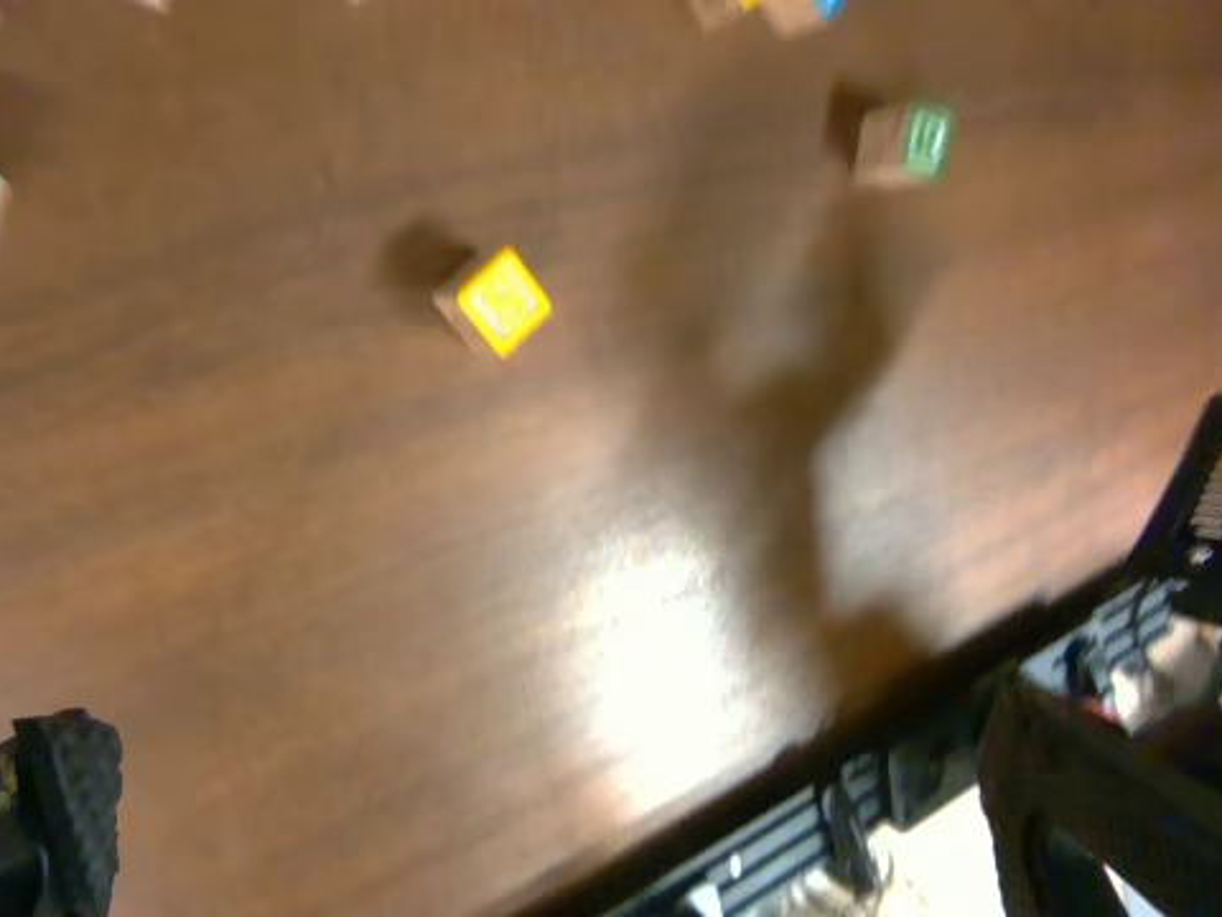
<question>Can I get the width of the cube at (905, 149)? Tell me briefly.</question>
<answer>Just about 1.6 inches.</answer>
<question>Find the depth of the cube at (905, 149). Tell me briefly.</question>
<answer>Around 15.8 inches.</answer>
